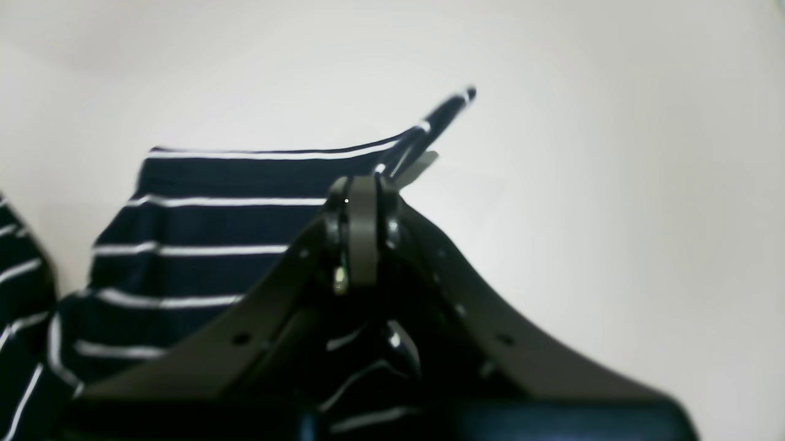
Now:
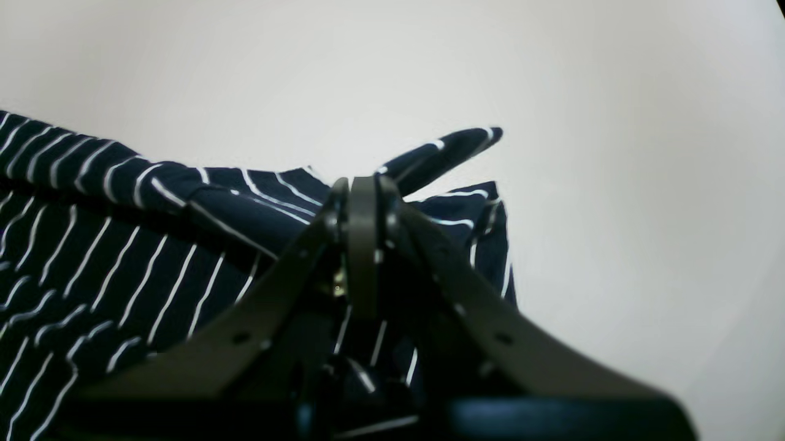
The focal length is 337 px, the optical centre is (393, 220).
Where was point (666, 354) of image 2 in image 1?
out of view
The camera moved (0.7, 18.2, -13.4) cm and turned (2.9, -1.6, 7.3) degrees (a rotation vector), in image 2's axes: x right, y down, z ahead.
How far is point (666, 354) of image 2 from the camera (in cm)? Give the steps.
In image 1: out of view, so can't triangulate
Estimated depth ≈ 23.3 cm
